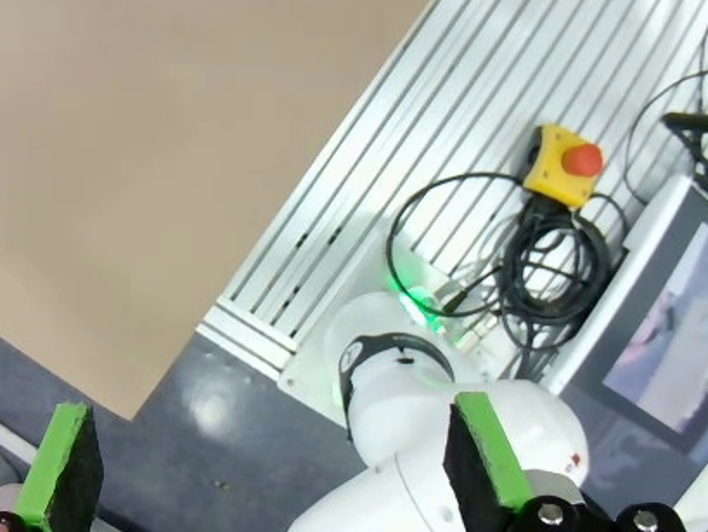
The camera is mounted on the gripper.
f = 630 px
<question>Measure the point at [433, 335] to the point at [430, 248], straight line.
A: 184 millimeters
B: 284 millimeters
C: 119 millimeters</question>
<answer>C</answer>
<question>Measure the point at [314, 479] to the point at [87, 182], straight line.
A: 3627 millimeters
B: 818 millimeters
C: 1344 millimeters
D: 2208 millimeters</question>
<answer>C</answer>
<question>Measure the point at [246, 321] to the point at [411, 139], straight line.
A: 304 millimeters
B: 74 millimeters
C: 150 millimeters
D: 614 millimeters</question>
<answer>A</answer>
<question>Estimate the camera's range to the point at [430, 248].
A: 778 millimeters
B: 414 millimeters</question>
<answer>A</answer>
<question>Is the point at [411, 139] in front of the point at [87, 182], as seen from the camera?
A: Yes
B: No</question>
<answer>B</answer>
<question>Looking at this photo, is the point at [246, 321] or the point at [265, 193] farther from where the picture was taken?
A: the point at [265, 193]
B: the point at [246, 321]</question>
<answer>B</answer>
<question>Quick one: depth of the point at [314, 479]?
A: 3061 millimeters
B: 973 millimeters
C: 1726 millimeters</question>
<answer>C</answer>
